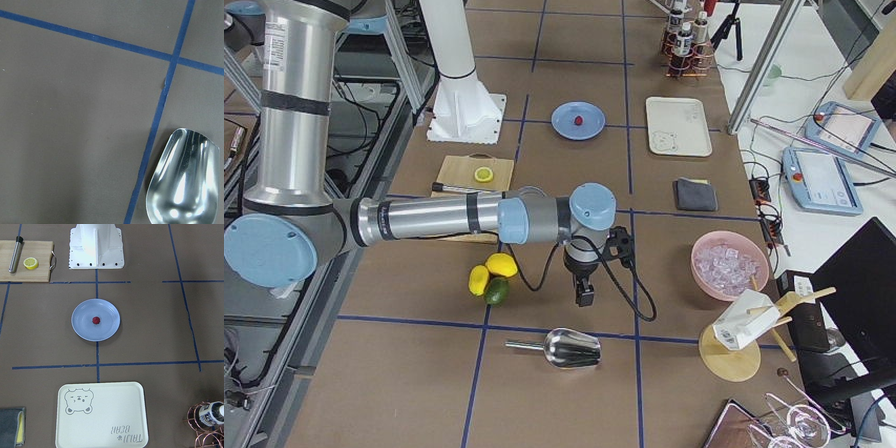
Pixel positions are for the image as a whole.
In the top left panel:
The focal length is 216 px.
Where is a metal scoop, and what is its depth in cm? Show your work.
Pixel: (185, 179)
Endpoints: (152, 176), (218, 176)
Size in the image = 218 - 152 = 66 px
Physical size ≈ 9.3 cm
Distance from the camera = focal length × physical size / size in the image = 216 × 9.3 / 66 = 30.4 cm
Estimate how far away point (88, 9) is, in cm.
31.3
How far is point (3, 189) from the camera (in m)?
0.333
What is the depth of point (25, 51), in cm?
32.0
